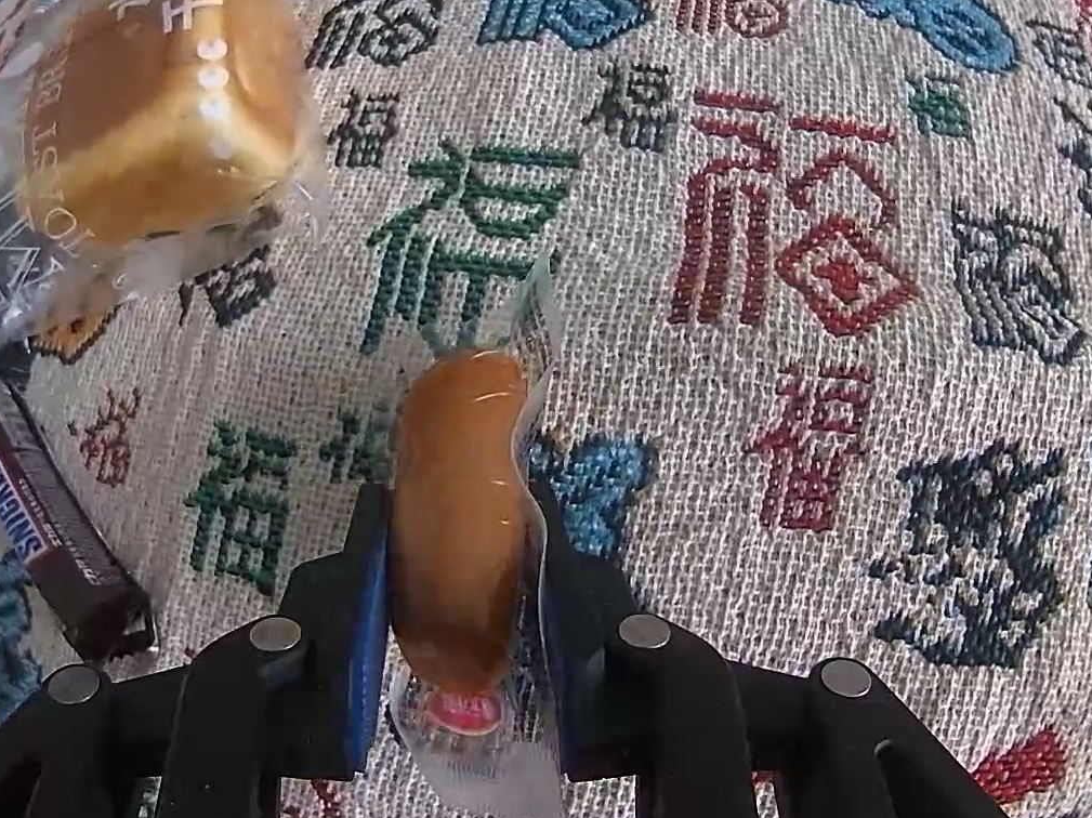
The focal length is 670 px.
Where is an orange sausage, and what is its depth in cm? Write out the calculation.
Location: (459, 499)
Edge pixels: (391, 518), (524, 525)
Apparent span = √((524 − 391)² + (525 − 518)²) = 133 px
Actual span ≈ 2.0 cm
Distance from the camera = focal length × actual span ÷ apparent span = 670 × 2.0 ÷ 133 = 10.1 cm
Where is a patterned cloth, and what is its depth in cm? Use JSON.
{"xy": [892, 79], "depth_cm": 12.2}
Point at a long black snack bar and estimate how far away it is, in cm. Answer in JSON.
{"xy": [92, 597], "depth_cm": 13.2}
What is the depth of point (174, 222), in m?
0.143
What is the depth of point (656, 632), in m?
0.074
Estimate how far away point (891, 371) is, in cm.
10.7
